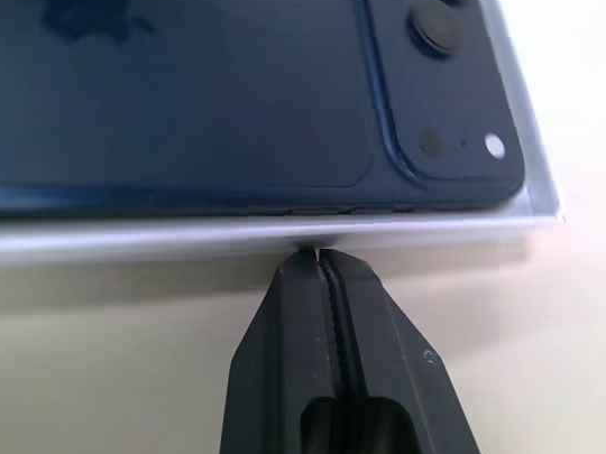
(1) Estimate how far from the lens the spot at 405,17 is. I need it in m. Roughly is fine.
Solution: Roughly 0.11 metres from the viewpoint.
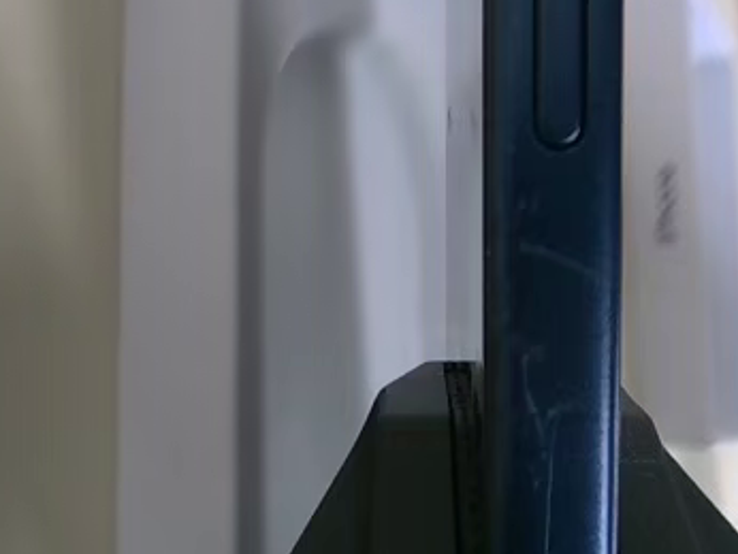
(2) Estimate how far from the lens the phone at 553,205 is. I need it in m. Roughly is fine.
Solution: Roughly 0.06 metres from the viewpoint.
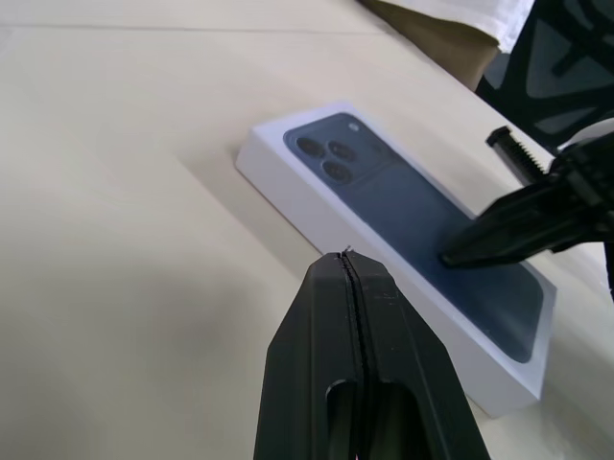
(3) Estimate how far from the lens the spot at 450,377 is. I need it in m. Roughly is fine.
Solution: Roughly 0.06 metres from the viewpoint.
